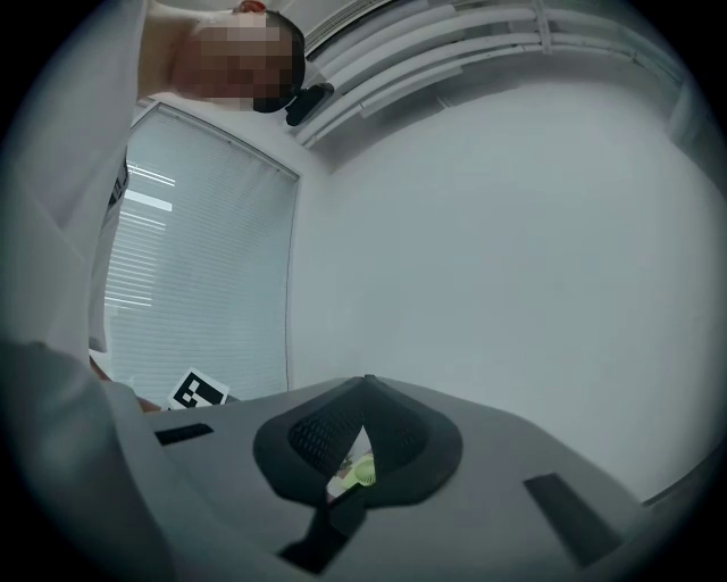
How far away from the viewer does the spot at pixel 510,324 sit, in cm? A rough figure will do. 53
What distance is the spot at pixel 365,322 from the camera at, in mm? 910
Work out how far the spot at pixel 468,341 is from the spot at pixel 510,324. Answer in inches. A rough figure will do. 7
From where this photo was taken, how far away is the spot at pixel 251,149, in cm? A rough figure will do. 83
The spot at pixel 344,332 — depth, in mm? 980
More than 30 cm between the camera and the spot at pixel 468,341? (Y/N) Y
